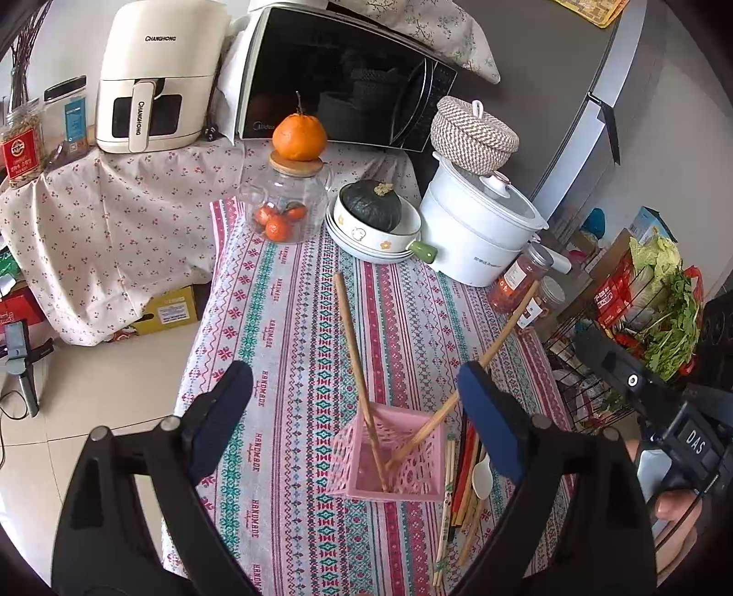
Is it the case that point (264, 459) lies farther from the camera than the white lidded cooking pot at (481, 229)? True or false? false
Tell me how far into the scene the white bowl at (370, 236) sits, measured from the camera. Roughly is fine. 42 cm
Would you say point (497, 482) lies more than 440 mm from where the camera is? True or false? false
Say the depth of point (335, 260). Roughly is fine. 45 cm
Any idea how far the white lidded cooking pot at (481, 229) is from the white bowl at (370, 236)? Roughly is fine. 18 cm
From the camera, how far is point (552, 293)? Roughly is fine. 40 cm
